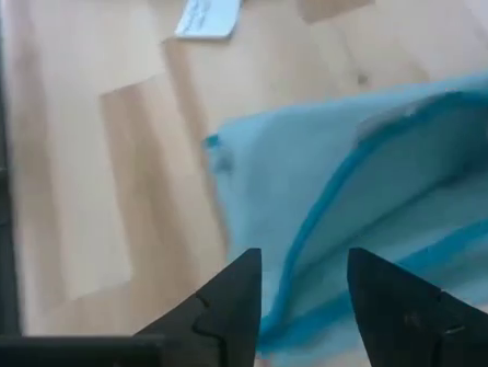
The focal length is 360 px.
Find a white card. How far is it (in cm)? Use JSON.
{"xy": [216, 27], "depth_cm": 21.6}
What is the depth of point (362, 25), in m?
0.210
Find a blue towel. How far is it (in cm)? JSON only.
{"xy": [375, 171], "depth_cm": 15.2}
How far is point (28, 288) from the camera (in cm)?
16.4
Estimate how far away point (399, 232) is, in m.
0.157
